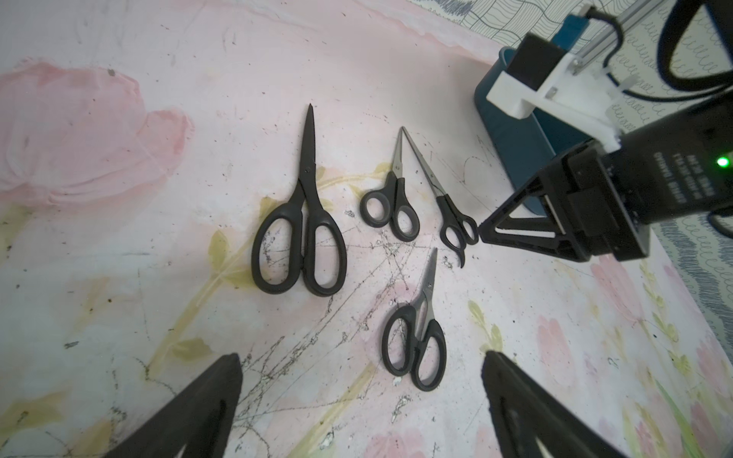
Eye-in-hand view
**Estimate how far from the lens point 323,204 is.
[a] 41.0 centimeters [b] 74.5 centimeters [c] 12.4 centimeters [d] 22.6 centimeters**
[d] 22.6 centimeters

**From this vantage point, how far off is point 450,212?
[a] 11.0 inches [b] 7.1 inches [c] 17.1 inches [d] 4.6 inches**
[a] 11.0 inches

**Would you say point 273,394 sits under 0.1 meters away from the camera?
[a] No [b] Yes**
[a] No

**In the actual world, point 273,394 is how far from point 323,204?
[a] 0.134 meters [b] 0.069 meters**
[a] 0.134 meters

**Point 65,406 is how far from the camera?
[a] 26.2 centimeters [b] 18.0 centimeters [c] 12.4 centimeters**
[c] 12.4 centimeters

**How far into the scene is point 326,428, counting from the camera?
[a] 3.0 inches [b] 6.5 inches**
[b] 6.5 inches

